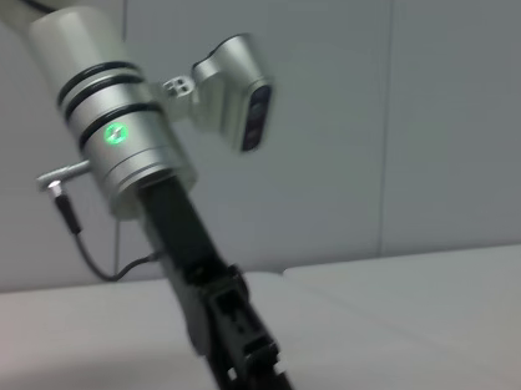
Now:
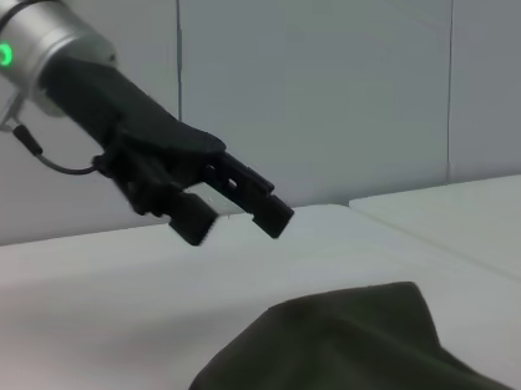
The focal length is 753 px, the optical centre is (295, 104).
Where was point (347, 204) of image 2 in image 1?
[282, 273]
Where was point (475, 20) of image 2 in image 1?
[410, 99]
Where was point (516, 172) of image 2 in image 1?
[445, 248]
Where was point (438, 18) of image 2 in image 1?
[375, 94]
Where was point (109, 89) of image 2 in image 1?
moved
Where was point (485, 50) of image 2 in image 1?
[419, 128]
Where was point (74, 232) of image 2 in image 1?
out of view
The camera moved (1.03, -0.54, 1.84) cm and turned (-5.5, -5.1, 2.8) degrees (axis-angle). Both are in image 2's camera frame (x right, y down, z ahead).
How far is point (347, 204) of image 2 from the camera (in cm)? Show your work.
Same point in image 1: (282, 273)
Lens distortion: small
With the camera's turn undone = (282, 273) rotated by (5.5, 5.1, -2.8) degrees = (355, 198)
Disparity in x = 355 - 347 = 8 px, too small to triangulate
Estimated depth ≈ 100.4 cm
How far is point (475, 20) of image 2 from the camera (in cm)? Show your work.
Same point in image 1: (410, 99)
Lens distortion: small
With the camera's turn undone = (410, 99) rotated by (5.5, 5.1, -2.8) degrees = (478, 18)
Disparity in x = 478 - 475 = 3 px, too small to triangulate
Estimated depth ≈ 106.3 cm
